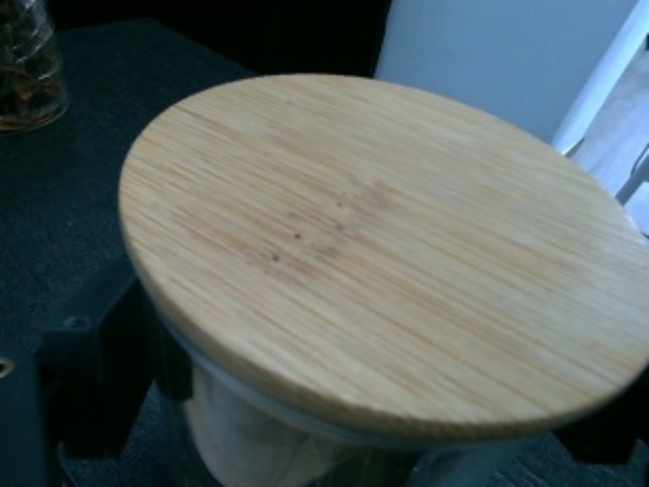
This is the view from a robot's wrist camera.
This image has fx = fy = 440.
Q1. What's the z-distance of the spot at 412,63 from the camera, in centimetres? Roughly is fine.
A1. 169 cm

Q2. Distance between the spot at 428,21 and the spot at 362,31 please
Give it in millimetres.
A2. 240 mm

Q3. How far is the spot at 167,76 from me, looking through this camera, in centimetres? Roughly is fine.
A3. 26 cm

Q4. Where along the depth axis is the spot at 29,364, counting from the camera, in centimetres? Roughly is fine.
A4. 6 cm

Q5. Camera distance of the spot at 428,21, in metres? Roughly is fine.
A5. 1.58 m

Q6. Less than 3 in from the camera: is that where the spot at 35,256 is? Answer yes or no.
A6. no

